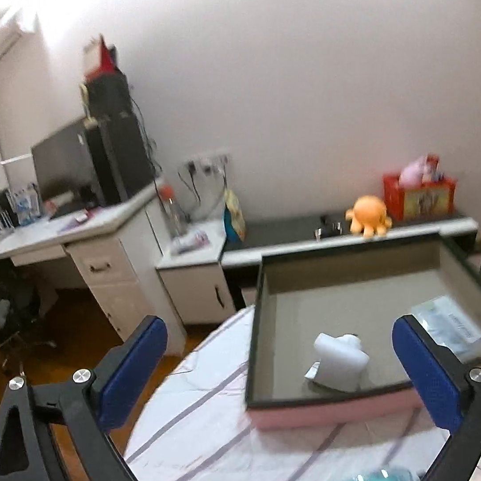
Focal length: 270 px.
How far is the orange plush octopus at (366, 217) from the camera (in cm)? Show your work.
Real size ≈ 16.8 cm
Endpoints: (349, 223), (387, 212)
Size in pixels = sqrt((387 - 349)^2 + (223 - 212)^2) = 40 px
Depth = focal length * real size / size in pixels = 270 * 16.8 / 40 = 113.4 cm
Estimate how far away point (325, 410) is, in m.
0.193
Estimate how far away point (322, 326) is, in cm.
32.1
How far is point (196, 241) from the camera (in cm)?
118.8
